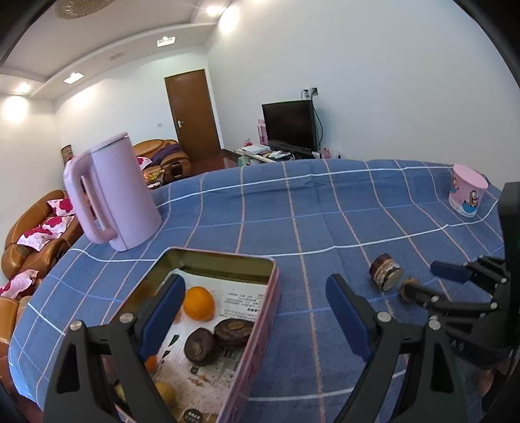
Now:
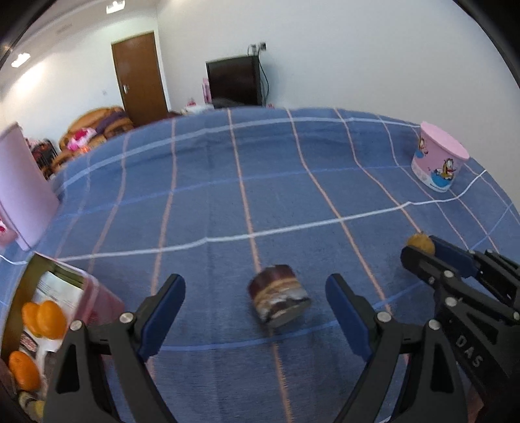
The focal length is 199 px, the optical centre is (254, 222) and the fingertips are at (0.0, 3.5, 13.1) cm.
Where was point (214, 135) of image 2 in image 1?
[318, 179]
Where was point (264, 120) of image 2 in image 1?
[351, 170]
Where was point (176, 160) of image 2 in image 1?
[290, 195]
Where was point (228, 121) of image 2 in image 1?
[326, 169]
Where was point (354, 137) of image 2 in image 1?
[409, 182]
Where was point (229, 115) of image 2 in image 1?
[326, 164]
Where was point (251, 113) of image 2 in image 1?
[341, 164]
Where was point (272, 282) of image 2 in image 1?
[384, 261]
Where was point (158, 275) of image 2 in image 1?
[306, 267]
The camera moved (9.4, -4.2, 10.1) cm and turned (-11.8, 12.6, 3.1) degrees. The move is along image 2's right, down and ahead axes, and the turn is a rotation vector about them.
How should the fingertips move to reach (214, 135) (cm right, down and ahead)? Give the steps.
Match in image 1: (318, 179)
Lens distortion: too large to triangulate
Estimated depth ≈ 25.9 cm
Right of the camera ≈ -5.7 cm
Down from the camera ≈ -12.3 cm
Offset = (right, down, depth) - fingertips = (-5.7, -12.3, 25.9) - (0.0, 3.5, 13.1) = (-5.7, -15.8, 12.8) cm
Is that point where the fingertips would close? no
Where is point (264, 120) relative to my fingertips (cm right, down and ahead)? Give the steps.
Match in image 1: (351, 170)
Lens distortion: too large to triangulate
Estimated depth ≈ 26.1 cm
Right of the camera ≈ 1.5 cm
Down from the camera ≈ -14.7 cm
Offset = (right, down, depth) - fingertips = (1.5, -14.7, 26.1) - (0.0, 3.5, 13.1) = (1.5, -18.2, 13.0) cm
Is that point where the fingertips would close? no
